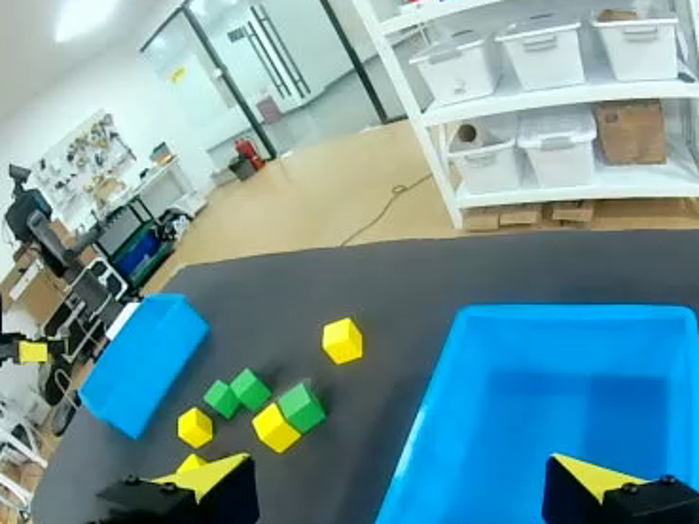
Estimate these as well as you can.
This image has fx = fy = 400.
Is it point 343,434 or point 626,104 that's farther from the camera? point 626,104
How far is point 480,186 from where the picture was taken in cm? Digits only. 157.7
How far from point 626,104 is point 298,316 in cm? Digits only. 139.8
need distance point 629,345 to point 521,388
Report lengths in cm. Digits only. 9.4
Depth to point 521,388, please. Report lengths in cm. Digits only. 27.7
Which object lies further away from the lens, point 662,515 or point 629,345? point 629,345
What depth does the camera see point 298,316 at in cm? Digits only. 51.4
